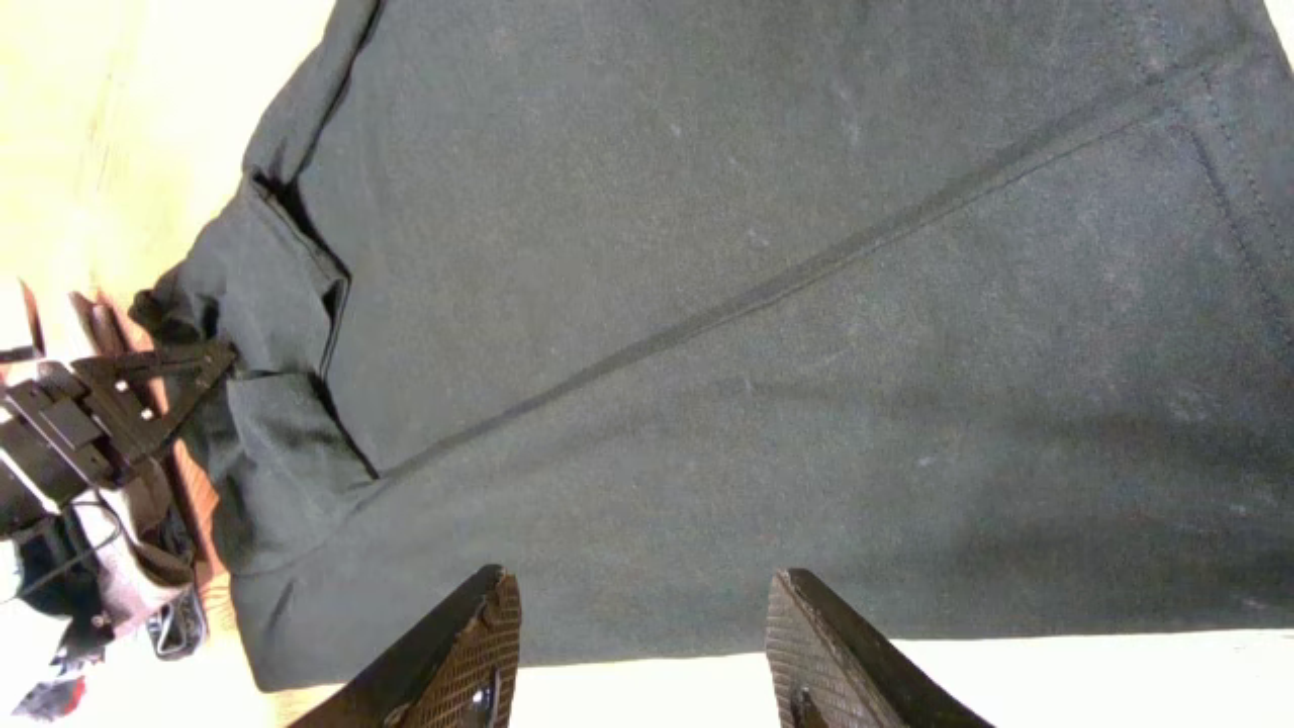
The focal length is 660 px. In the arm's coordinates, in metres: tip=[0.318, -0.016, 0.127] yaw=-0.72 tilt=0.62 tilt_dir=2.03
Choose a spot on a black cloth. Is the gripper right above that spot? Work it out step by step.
Black cloth: at (716, 292)
Spot straight below the gripper: (879, 400)
Gap right in the picture ≈ -0.059 m
Gap up in the picture ≈ 0.031 m
Picture right, in the arm's axes = (cos(yaw), sin(yaw)) = (cos(-0.72), sin(-0.72)) = (0.752, -0.659)
Picture up, in the arm's axes = (-sin(yaw), cos(yaw)) = (0.659, 0.752)
Move = gap right * picture right + gap up * picture up = -0.059 * (0.752, -0.659) + 0.031 * (0.659, 0.752) = (-0.024, 0.062) m
Goal = tip + move = (0.318, -0.016) + (-0.024, 0.062) = (0.294, 0.046) m
Length of the move = sqrt((-0.024)^2 + 0.062^2) = 0.066 m
Lined up (within 0.02 m)? 0.066 >= 0.02, so no
